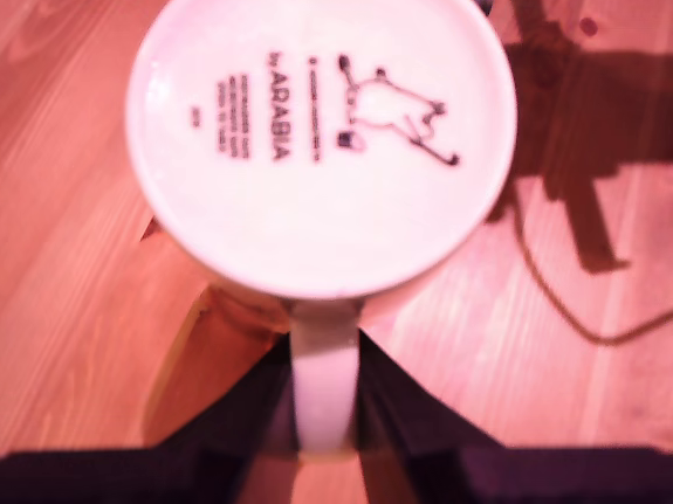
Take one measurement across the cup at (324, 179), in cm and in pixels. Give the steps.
True span ≈ 6.7 cm
Edges: (197, 259), (507, 65)
Apparent span = sqrt((507 - 197)^2 + (259 - 65)^2) = 366 px
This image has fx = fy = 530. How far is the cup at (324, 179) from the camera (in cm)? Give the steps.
Distance from the camera = focal length * true span / apparent span = 530 * 6.7 / 366 = 9.7 cm
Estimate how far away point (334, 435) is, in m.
0.109
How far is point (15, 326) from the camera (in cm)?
27.0
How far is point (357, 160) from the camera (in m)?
0.096
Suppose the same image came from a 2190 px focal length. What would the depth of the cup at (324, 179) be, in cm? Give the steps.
Distance from the camera = focal length * true span / apparent span = 2190 * 6.7 / 366 = 40.1 cm
